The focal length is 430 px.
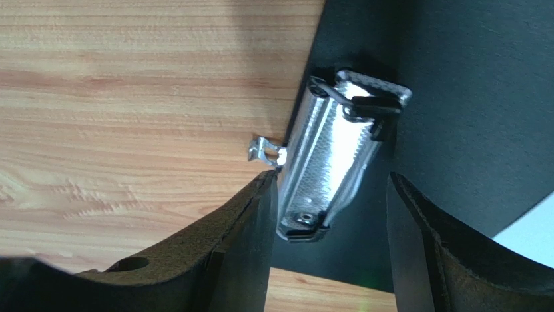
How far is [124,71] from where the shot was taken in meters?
0.145

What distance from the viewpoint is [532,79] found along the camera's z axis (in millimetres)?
109

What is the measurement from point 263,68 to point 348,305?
0.681ft

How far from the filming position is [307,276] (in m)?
0.259

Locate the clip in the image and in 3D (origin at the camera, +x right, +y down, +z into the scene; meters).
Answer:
(331, 155), at (0.019, 0.000, 0.147)

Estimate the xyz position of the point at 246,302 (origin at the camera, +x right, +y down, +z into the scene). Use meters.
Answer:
(-0.006, 0.033, 0.100)

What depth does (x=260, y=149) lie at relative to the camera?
161mm

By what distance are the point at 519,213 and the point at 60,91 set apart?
0.579 feet

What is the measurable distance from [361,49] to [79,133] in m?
0.121

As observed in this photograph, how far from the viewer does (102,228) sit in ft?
0.835

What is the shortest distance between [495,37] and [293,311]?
260 mm

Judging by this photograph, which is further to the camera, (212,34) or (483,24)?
(212,34)

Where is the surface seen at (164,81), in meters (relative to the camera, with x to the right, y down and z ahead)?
(-0.036, -0.024, 0.145)

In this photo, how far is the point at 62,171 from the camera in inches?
8.26

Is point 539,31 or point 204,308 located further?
point 539,31

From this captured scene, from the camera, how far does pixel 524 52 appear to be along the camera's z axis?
0.103 metres

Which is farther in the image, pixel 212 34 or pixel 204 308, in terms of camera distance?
pixel 212 34

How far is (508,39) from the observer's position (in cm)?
10.1
